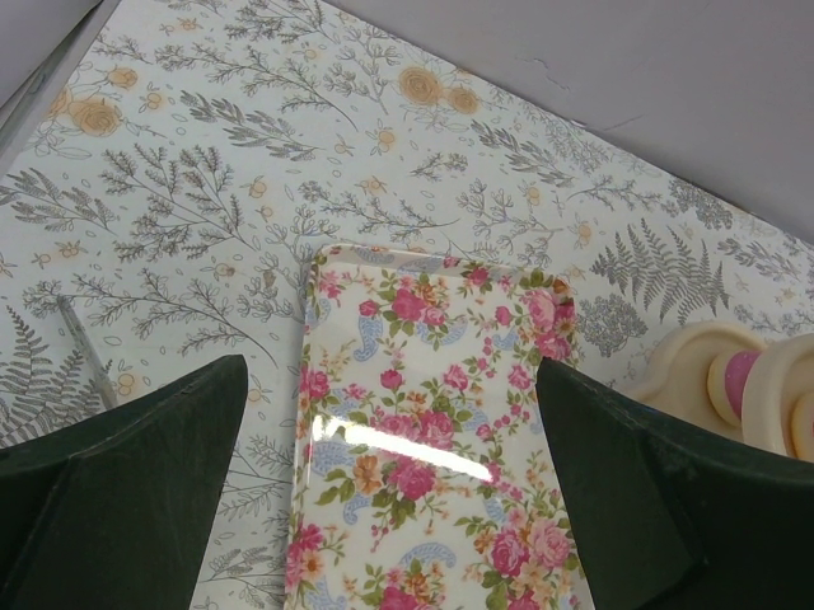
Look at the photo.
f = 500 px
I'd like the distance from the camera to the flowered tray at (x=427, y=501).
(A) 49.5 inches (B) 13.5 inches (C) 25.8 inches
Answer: (B)
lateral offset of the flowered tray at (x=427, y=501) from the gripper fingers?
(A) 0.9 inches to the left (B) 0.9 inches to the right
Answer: (B)
